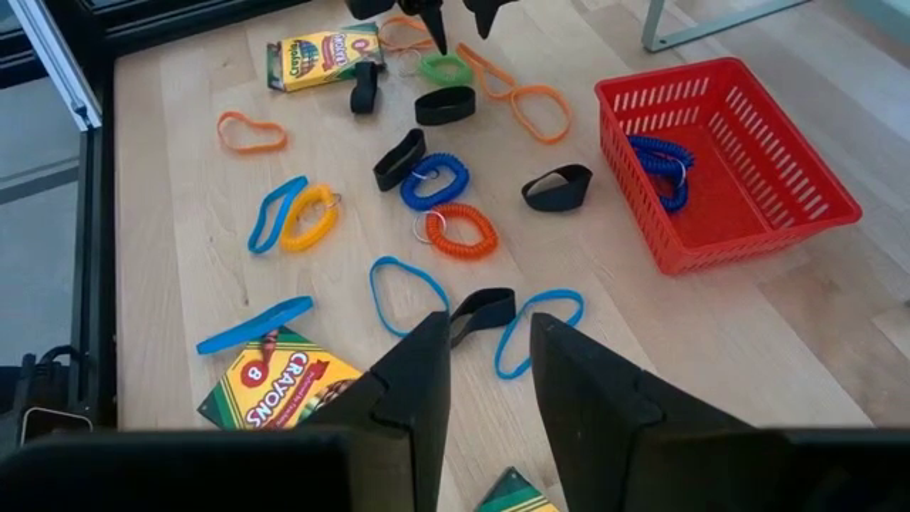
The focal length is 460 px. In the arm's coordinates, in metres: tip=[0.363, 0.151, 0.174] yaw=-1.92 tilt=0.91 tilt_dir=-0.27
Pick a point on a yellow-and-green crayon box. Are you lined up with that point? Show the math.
Yellow-and-green crayon box: pixel (314, 59)
Going straight down, the gripper lands at: (504, 450)
Gap right in the image ≈ -0.165 m
Gap up in the image ≈ 0.357 m
Image right, in the arm's axes = (cos(yaw), sin(yaw)) = (cos(-1.92), sin(-1.92)) = (-0.342, -0.940)
Image up, in the arm's axes = (-sin(yaw), cos(yaw)) = (0.940, -0.342)
Move = gap right × image right + gap up × image up = -0.165 × (-0.342, -0.940) + 0.357 × (0.940, -0.342) = (0.392, 0.033) m
Target = tip + move = (0.363, 0.151) + (0.392, 0.033) = (0.755, 0.184) m
Length of the move = √(0.392² + 0.033²) = 0.393 m
Lined up (within 0.02 m)? 0.393 ≥ 0.02, so no
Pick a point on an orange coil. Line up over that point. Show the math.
Orange coil: pixel (452, 211)
Going straight down, the gripper lands at: (504, 450)
Gap right in the image ≈ -0.029 m
Gap up in the image ≈ 0.171 m
Image right, in the arm's axes = (cos(yaw), sin(yaw)) = (cos(-1.92), sin(-1.92)) = (-0.342, -0.940)
Image up, in the arm's axes = (-sin(yaw), cos(yaw)) = (0.940, -0.342)
Move = gap right × image right + gap up × image up = -0.029 × (-0.342, -0.940) + 0.171 × (0.940, -0.342) = (0.171, -0.031) m
Target = tip + move = (0.363, 0.151) + (0.171, -0.031) = (0.534, 0.120) m
Length of the move = √(0.171² + (-0.031)²) = 0.174 m
Lined up already (within 0.02 m)? 0.174 ≥ 0.02, so no
